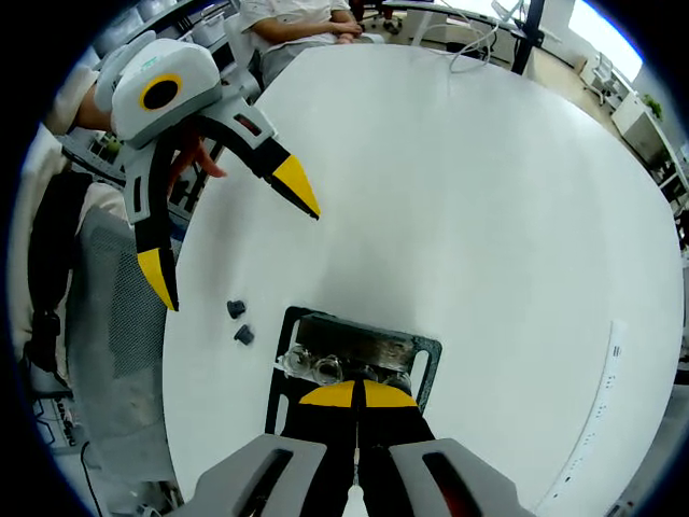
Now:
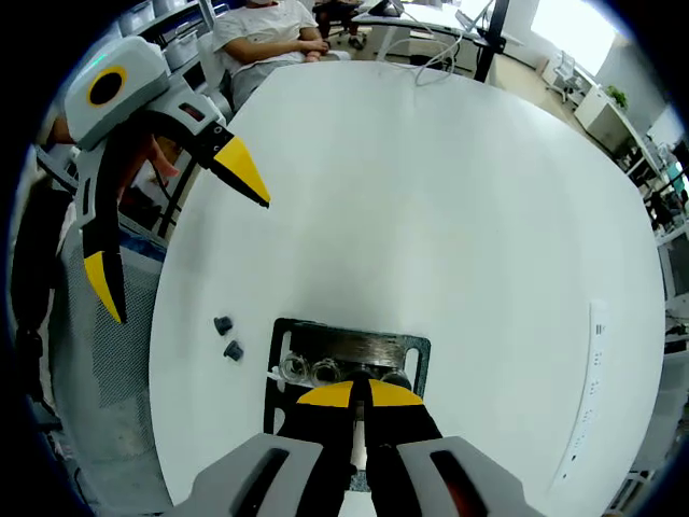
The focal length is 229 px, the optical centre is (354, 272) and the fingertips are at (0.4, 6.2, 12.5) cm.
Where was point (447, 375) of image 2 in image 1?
[457, 378]
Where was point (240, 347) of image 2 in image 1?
[251, 331]
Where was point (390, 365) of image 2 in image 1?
[394, 369]
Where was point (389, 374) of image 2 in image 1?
[392, 378]
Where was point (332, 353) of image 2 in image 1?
[338, 349]
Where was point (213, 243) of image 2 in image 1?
[236, 227]
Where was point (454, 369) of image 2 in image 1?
[462, 375]
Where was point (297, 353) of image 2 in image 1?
[303, 347]
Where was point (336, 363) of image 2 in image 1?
[340, 361]
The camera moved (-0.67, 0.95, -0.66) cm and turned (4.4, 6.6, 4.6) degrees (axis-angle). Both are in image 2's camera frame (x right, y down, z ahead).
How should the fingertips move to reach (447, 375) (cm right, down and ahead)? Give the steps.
In image 1: (457, 378)
Lens distortion: too large to triangulate
Depth ~ 17.4 cm
Right of the camera ~ 8.1 cm
Down from the camera ~ 9.0 cm
From the fingertips = (right, down, depth) - fingertips = (8.1, 9.0, 17.4) - (0.4, 6.2, 12.5) = (7.7, 2.8, 4.9) cm
If I closed now, would that point be between the fingertips? no
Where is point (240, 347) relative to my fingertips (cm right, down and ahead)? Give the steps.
In image 1: (251, 331)
Lens distortion: too large to triangulate
Depth ~ 18.7 cm
Right of the camera ~ -10.7 cm
Down from the camera ~ 7.0 cm
From the fingertips = (right, down, depth) - fingertips = (-10.7, 7.0, 18.7) - (0.4, 6.2, 12.5) = (-11.1, 0.8, 6.2) cm
If I closed now, would that point be between the fingertips? no
